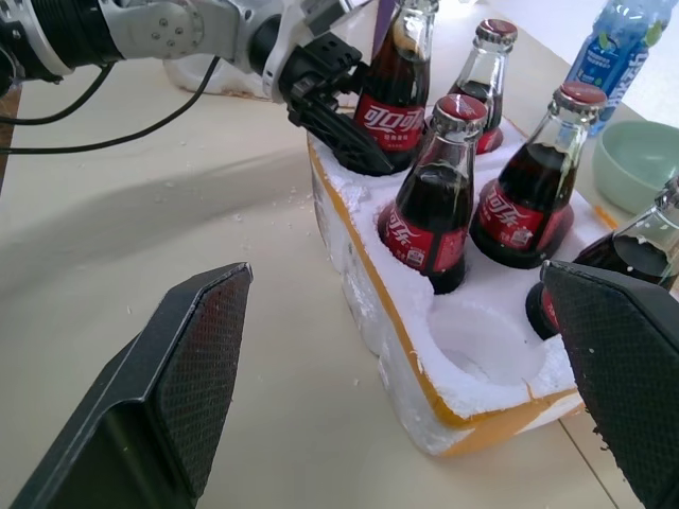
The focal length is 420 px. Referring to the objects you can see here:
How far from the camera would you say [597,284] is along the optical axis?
0.265 feet

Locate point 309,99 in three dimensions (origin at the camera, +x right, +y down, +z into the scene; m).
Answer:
(-0.018, -0.112, 0.303)

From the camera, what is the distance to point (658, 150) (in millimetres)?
472

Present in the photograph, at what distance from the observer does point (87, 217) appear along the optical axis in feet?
1.314

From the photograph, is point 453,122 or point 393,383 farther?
point 393,383

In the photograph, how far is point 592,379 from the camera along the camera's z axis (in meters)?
0.081

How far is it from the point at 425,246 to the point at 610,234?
98 millimetres

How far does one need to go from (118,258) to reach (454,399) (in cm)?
31.0

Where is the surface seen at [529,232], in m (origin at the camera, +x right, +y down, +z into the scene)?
(0.129, -0.014, 0.274)

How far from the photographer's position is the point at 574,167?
0.837 ft

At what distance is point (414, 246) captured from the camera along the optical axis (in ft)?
0.846

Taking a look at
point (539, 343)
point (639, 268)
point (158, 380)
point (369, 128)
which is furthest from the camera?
point (369, 128)

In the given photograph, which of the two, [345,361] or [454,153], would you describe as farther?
[345,361]

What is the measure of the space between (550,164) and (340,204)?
0.135 metres

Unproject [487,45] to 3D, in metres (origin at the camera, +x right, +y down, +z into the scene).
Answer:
(0.109, -0.150, 0.296)

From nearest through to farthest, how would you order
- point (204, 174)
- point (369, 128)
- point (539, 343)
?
1. point (539, 343)
2. point (369, 128)
3. point (204, 174)

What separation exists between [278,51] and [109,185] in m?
0.246

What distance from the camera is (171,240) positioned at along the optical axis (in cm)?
39.0

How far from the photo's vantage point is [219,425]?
3.05 inches

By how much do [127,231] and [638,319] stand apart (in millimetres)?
409

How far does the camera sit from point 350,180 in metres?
0.305

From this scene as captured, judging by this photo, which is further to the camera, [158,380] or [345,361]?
[345,361]
